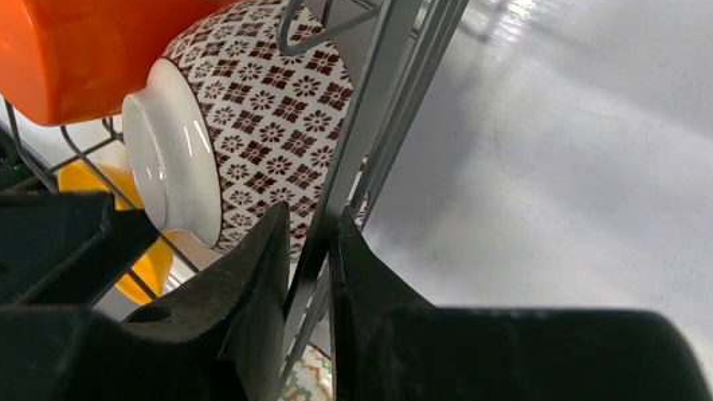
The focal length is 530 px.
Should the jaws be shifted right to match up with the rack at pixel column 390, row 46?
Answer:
Yes.
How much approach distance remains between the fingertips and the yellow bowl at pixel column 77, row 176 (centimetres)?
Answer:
16.7
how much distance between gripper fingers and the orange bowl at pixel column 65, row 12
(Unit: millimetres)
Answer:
121
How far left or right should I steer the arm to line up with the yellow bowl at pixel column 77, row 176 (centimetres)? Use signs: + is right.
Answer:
-19.4
